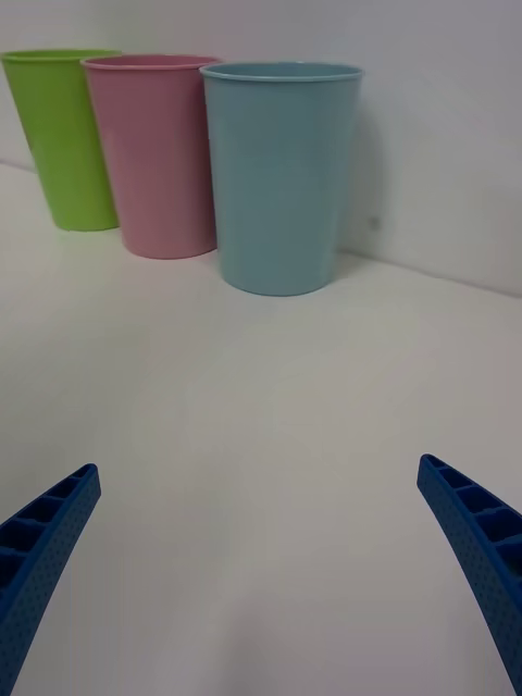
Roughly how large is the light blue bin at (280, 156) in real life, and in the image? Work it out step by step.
True size ≈ 25.9 cm
Edge pixels: (281, 63), (284, 295)
Apparent size = √((284 − 281)² + (295 − 63)²) = 232 px
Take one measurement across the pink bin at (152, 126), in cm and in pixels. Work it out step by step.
True size ≈ 25.1 cm
Edge pixels: (147, 255), (150, 54)
Apparent size = √((150 − 147)² + (255 − 54)²) = 201 px
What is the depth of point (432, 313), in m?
0.466
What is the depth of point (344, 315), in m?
0.463
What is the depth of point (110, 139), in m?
0.489
